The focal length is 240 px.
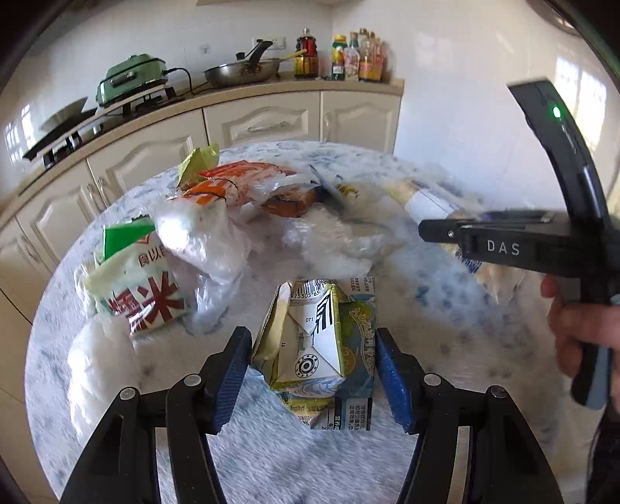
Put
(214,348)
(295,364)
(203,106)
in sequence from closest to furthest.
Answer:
(295,364), (214,348), (203,106)

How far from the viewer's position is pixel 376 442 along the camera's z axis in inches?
4.27

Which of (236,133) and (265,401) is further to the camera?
(236,133)

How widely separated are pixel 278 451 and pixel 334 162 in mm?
349

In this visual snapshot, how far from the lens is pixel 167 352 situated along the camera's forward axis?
14.4cm

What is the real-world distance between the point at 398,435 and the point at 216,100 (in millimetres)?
839

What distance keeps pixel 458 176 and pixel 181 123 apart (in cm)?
101.5

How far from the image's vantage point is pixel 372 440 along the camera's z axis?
0.110 m

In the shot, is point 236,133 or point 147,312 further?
point 236,133

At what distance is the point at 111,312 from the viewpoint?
135mm

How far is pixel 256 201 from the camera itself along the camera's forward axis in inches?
7.20

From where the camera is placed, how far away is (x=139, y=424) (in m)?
0.049

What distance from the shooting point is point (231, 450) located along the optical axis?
10.6 centimetres

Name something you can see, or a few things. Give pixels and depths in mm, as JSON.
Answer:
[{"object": "white rice bag", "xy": [136, 287], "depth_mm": 137}, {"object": "orange-striped wrapper", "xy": [233, 186], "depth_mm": 167}, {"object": "crushed drink carton", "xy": [316, 349], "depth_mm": 96}]

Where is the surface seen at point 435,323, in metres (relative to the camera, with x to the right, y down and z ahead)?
(0.091, 0.038, 0.158)

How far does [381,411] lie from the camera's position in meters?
0.120

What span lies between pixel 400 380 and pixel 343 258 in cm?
13.0

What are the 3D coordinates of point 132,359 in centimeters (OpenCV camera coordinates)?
(-13.6, 6.7, 13.8)
